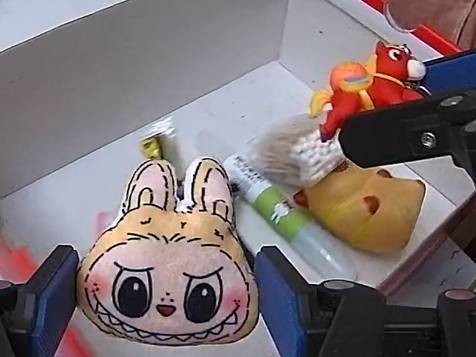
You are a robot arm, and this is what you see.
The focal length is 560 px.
<question>If this image were displayed mirrored, would the rabbit-face plush charm show up on the right or left half?</question>
<answer>Right.</answer>
<question>Suppose the white cardboard box at <38, 131> gets bumped rightward in the photo. Does that move it toward the centre?</question>
<answer>Yes.</answer>
